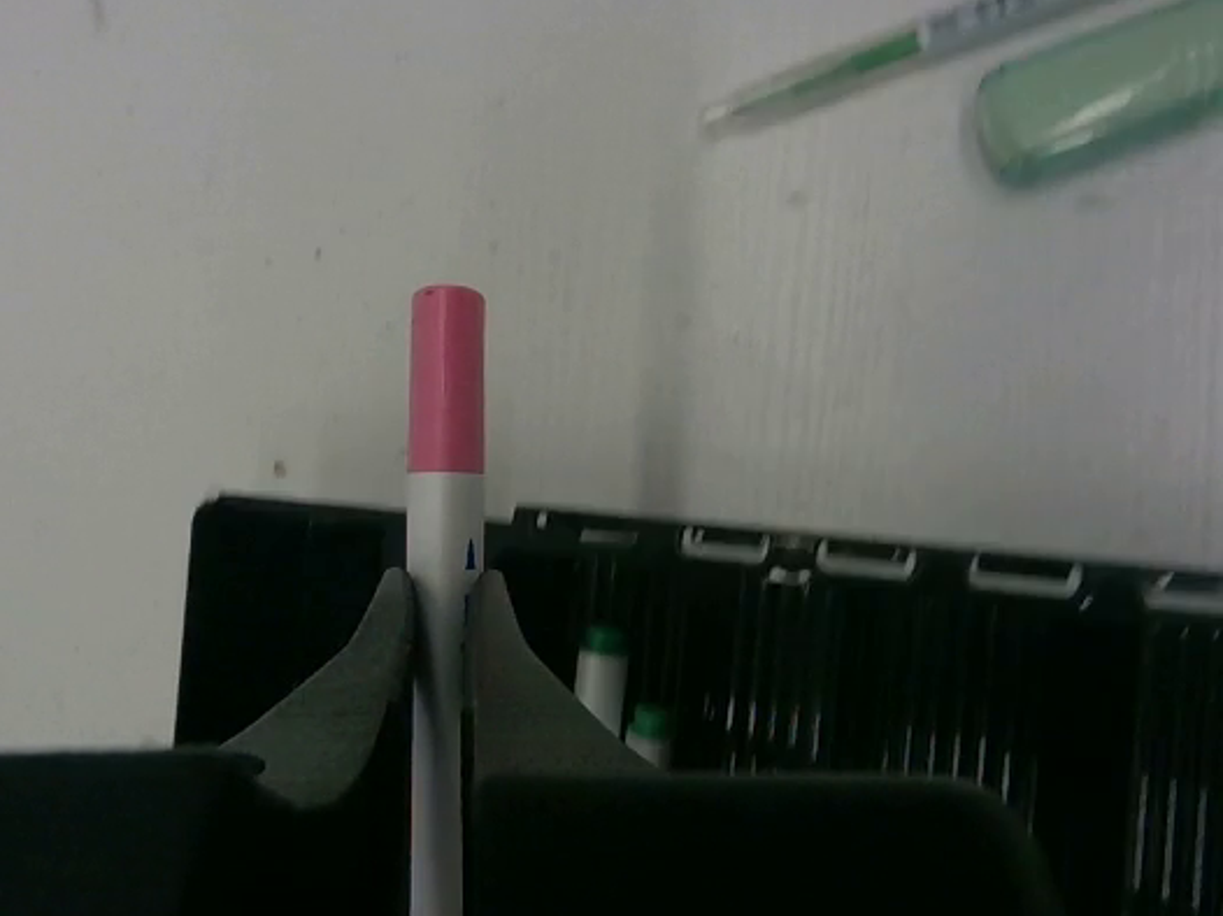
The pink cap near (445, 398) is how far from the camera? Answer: 14.1 centimetres
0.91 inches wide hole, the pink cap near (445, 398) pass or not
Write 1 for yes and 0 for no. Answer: 1
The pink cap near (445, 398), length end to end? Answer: 3.0 centimetres
